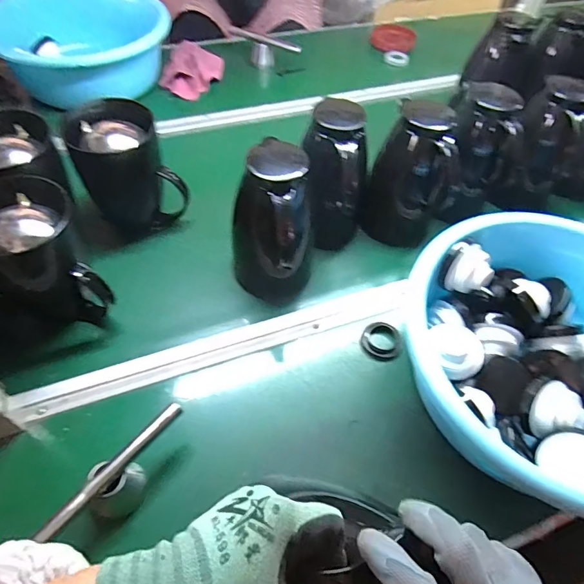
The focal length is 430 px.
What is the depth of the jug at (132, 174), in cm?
66.1
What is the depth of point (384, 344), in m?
0.62
